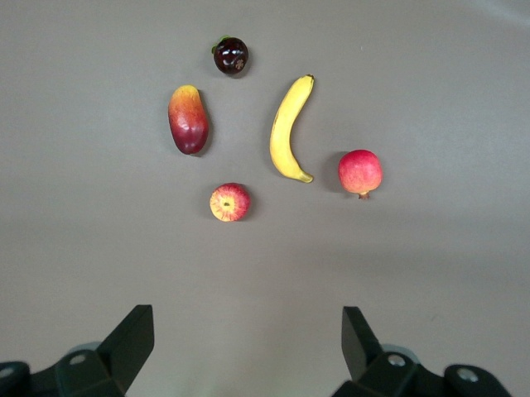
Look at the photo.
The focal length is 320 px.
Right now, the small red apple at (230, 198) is 407 millimeters from the gripper tips.
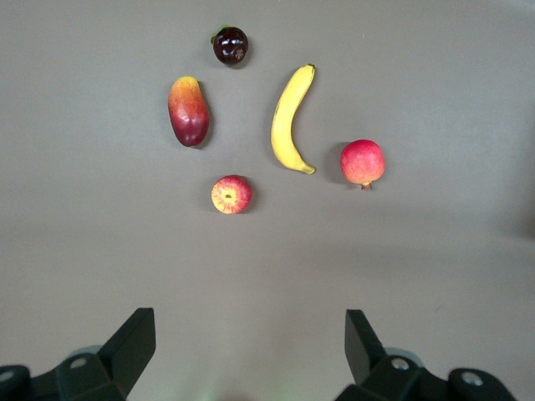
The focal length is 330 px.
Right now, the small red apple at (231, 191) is 413 millimeters from the gripper tips.
